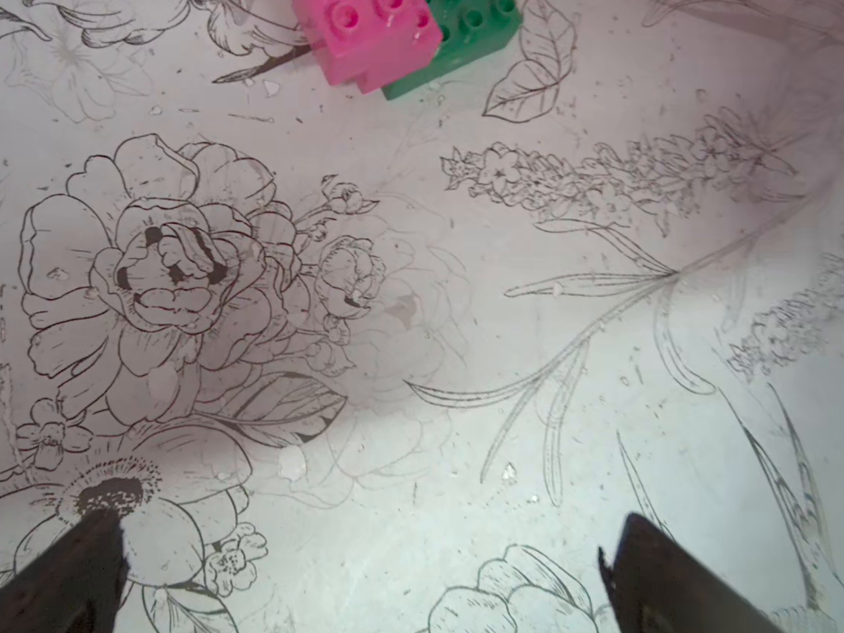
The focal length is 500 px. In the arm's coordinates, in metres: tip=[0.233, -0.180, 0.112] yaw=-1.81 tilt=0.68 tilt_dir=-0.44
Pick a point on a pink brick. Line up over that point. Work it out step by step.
Pink brick: at (362, 10)
Where the gripper would land: (328, 450)
Gap right in the image ≈ 0.004 m
Gap up in the image ≈ 0.135 m
Image right, in the arm's axes = (cos(yaw), sin(yaw)) = (cos(-1.81), sin(-1.81)) = (-0.237, -0.972)
Image up, in the arm's axes = (-sin(yaw), cos(yaw)) = (0.972, -0.237)
Move = gap right * image right + gap up * image up = 0.004 * (-0.237, -0.972) + 0.135 * (0.972, -0.237) = (0.130, -0.036) m
New position = tip + move = (0.233, -0.180) + (0.130, -0.036) = (0.363, -0.216) m
Length of the move = sqrt(0.130^2 + (-0.036)^2) = 0.135 m
Lined up to begin with (within 0.02 m)? 0.135 >= 0.02, so no
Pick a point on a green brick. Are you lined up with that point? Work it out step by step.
Green brick: at (477, 15)
Where the gripper would land: (328, 450)
Gap right in the image ≈ 0.057 m
Gap up in the image ≈ 0.163 m
Image right, in the arm's axes = (cos(yaw), sin(yaw)) = (cos(-1.81), sin(-1.81)) = (-0.237, -0.972)
Image up, in the arm's axes = (-sin(yaw), cos(yaw)) = (0.972, -0.237)
Move = gap right * image right + gap up * image up = 0.057 * (-0.237, -0.972) + 0.163 * (0.972, -0.237) = (0.145, -0.094) m
New position = tip + move = (0.233, -0.180) + (0.145, -0.094) = (0.378, -0.274) m
Length of the move = sqrt(0.145^2 + (-0.094)^2) = 0.173 m
Lined up (within 0.02 m)? 0.173 >= 0.02, so no
